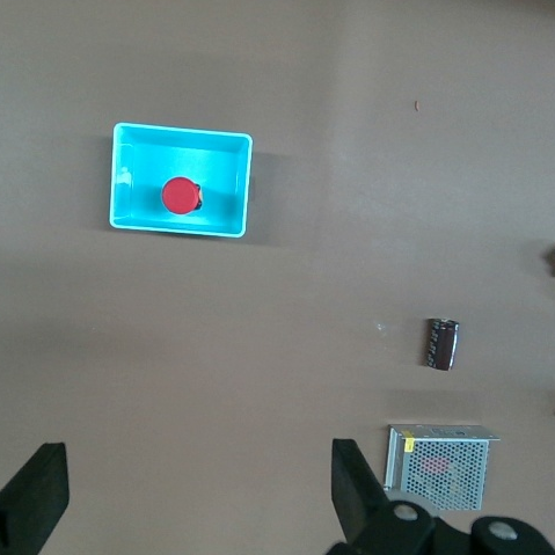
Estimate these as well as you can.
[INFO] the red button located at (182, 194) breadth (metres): 0.041
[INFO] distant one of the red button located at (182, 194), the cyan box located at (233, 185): cyan box
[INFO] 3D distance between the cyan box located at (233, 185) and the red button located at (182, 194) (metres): 0.100
